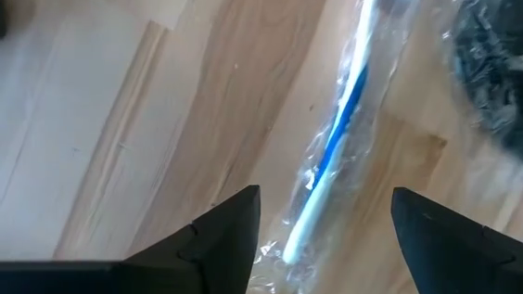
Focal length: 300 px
Measured at the fingertips, my distance to the blue-handled stick @ <331, 159> is 3 centimeters.
